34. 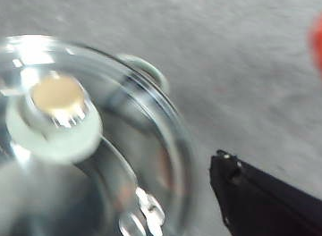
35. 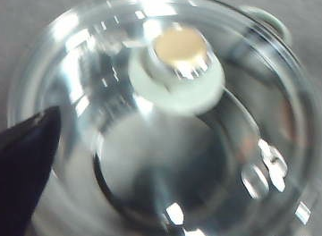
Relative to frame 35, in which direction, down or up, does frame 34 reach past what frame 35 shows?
Up
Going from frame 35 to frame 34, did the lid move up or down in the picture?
Down
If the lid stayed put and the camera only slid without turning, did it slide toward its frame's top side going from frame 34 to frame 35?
No
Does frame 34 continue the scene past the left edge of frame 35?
No
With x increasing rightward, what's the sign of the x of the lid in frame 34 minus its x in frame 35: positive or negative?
Negative
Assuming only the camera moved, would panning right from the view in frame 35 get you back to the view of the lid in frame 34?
Yes
